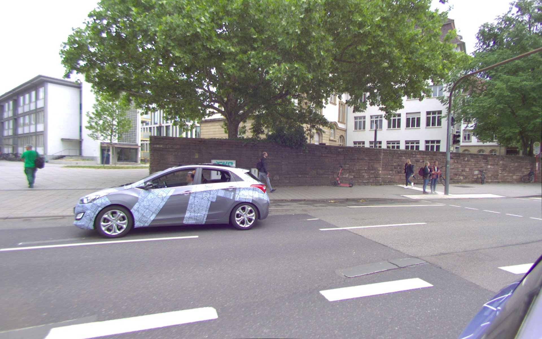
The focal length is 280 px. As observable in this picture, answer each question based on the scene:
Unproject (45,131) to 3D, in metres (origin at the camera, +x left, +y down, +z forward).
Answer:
(30.44, -4.55, 38.52)

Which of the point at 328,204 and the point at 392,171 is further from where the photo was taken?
the point at 392,171

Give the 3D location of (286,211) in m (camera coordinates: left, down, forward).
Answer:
(-0.60, 1.36, 8.78)

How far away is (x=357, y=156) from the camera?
17.0m

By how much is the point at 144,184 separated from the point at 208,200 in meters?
1.35

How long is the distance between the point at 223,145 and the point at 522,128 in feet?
97.5

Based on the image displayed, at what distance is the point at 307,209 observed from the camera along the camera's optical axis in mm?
9227

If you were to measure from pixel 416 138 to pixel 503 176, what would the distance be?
1313 cm

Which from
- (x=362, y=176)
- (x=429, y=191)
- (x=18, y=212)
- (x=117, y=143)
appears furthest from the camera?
(x=117, y=143)

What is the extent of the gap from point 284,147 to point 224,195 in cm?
927

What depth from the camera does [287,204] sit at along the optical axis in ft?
33.1

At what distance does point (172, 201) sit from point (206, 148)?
26.2 ft

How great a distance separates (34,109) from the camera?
41.1 m

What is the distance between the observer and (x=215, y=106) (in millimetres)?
17329

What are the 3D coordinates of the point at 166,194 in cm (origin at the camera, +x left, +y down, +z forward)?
(209, 56, 584)

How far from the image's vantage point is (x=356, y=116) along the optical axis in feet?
144

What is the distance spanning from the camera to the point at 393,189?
15.7 meters

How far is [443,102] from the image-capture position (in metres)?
33.8

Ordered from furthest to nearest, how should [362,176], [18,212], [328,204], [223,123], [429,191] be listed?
[223,123] → [362,176] → [429,191] → [328,204] → [18,212]

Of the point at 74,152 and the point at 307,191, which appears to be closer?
the point at 307,191

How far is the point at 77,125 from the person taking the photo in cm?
4146

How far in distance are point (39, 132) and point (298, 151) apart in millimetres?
41443

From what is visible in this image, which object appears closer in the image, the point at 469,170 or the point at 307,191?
the point at 307,191
